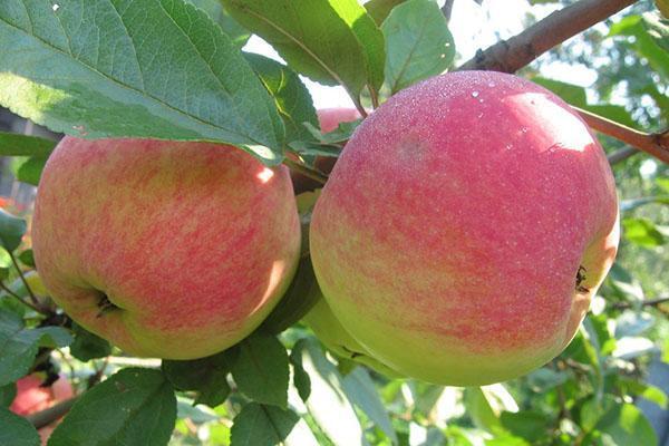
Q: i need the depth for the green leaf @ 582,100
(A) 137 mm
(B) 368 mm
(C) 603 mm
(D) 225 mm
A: B
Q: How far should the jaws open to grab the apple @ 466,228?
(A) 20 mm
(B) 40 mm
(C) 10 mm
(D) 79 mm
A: D
